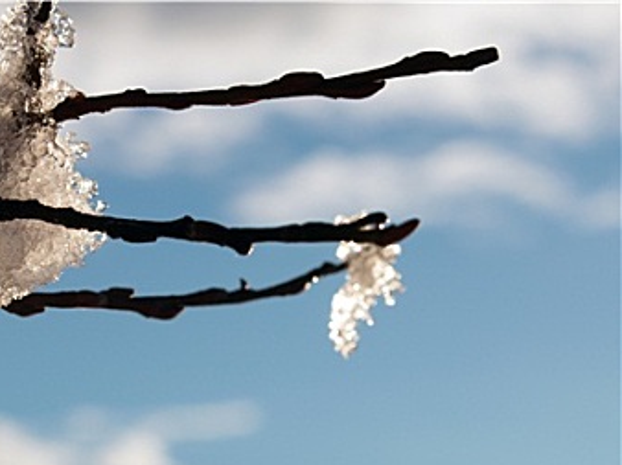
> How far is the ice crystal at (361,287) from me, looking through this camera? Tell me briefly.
Roughly 14.7 inches.
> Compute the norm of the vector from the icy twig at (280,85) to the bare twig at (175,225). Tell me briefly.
About 1.9 inches apart.
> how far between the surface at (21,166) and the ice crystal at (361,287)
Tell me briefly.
Best guess: 3.4 inches.
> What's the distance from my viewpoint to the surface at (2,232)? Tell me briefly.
Estimated at 16.7 inches.
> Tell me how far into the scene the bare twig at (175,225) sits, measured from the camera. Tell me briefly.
14.3 inches from the camera.
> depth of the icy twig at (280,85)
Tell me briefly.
About 15.5 inches.
